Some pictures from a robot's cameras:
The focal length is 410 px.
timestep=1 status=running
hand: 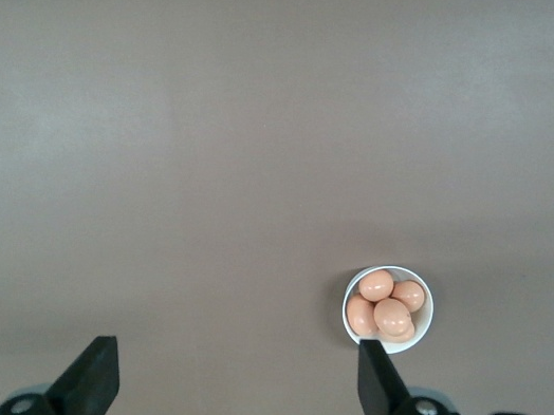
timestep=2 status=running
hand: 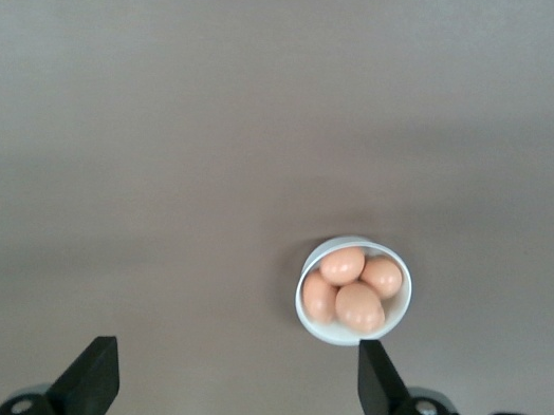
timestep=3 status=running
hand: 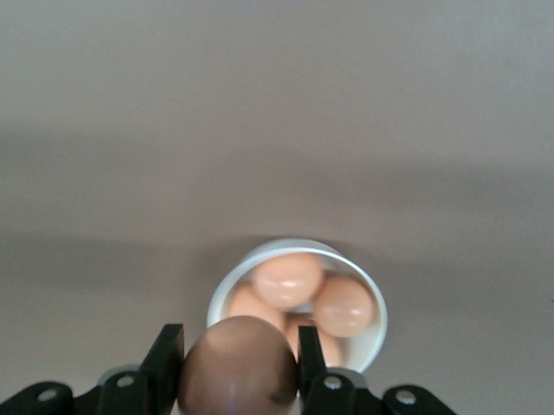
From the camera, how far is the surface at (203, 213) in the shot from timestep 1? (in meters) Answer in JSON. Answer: {"answer_m": 0.56}
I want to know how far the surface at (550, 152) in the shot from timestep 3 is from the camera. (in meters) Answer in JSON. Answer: {"answer_m": 0.29}
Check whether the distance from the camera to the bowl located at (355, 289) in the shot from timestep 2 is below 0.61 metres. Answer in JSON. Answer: {"answer": true}
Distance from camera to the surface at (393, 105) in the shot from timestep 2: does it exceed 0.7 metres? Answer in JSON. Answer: {"answer": false}
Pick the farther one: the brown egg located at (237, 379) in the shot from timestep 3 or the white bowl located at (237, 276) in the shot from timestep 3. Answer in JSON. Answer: {"answer": "white bowl"}
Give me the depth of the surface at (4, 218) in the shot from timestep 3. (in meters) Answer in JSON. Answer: {"answer_m": 0.30}
